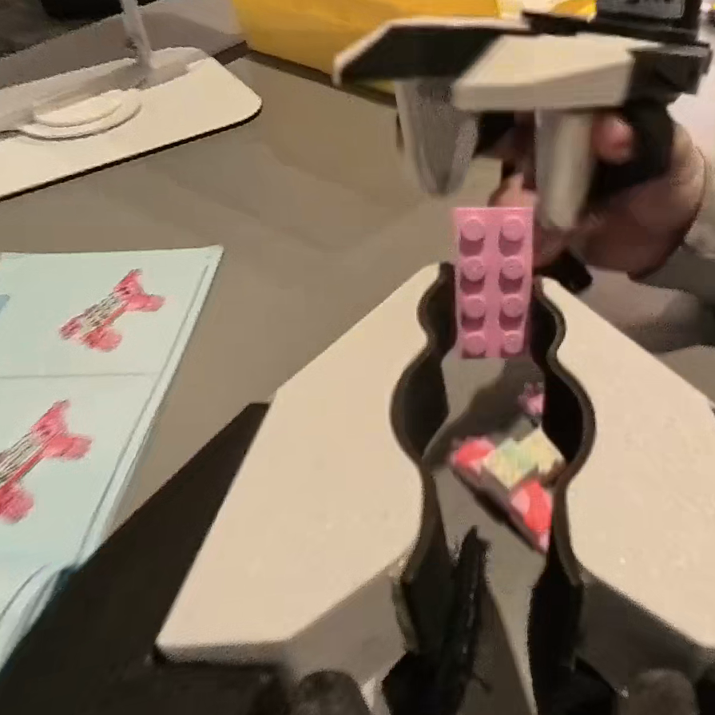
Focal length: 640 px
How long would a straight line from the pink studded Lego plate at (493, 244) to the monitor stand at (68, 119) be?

about 0.473 metres

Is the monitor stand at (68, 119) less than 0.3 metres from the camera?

no

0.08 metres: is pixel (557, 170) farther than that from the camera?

yes

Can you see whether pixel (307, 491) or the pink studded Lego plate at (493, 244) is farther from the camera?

the pink studded Lego plate at (493, 244)

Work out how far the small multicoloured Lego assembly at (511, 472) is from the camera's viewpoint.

about 0.234 metres

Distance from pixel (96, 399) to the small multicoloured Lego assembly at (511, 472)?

about 0.200 metres

